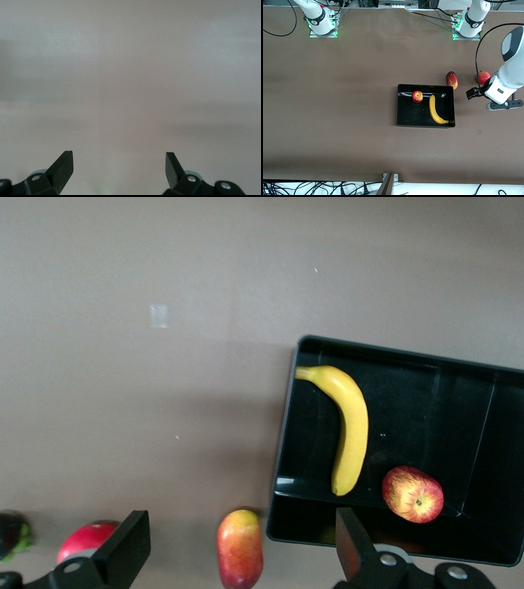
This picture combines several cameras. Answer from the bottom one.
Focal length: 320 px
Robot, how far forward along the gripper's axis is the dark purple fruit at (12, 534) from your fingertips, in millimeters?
247 millimeters
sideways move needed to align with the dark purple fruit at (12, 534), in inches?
12.9 inches to the left
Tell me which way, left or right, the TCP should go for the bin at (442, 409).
right
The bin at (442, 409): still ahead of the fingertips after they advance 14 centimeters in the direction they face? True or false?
true
